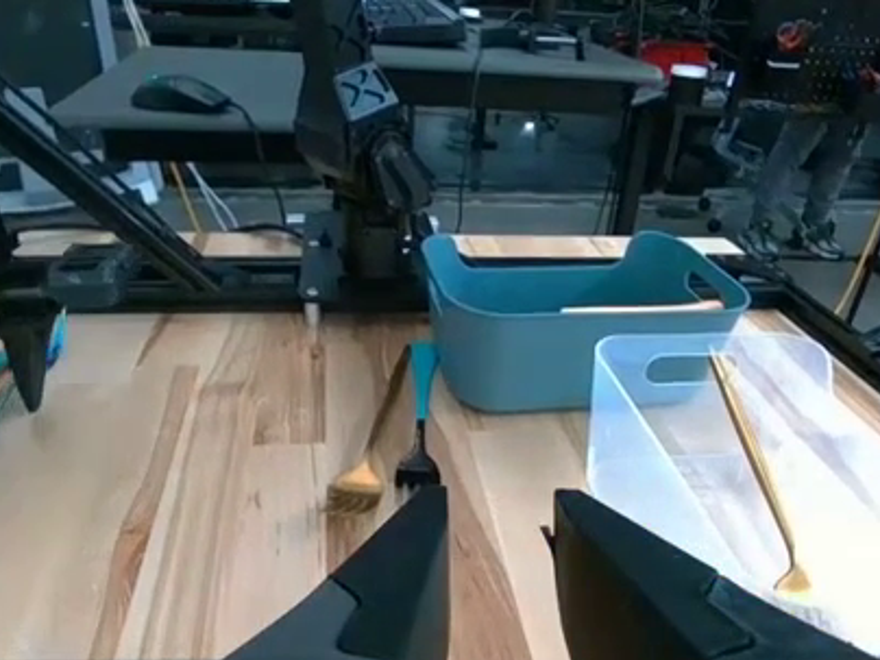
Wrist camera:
> The teal handle at <421, 349> — how far ahead of the fingertips along the approach axis, in m?
Approximately 0.418 m.
> How far in front of the tool tip does the utensil at <358, 489> sit along the gripper's pointing direction, ignoring sideways offset, in m?
Approximately 0.250 m.
> Does reaching the teal handle at <421, 349> mean moving the hand left or right?
Left.
> How should I move, left or right, to get my gripper in line with the utensil at <358, 489>?
Left.
